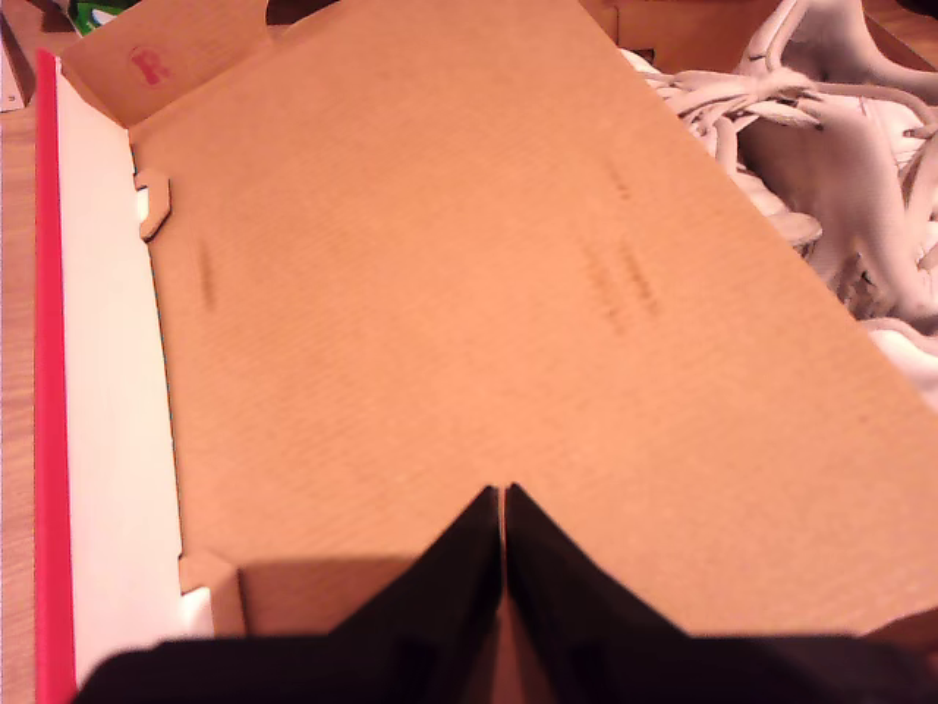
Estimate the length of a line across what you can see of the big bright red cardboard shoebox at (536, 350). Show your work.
Physical span ≈ 23.6 cm
Edges: (62, 350), (875, 350)
Span in the image = 875 - 62 = 813 px
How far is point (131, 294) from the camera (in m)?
0.252
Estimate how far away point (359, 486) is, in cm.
19.4
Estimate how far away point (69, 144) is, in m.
0.275
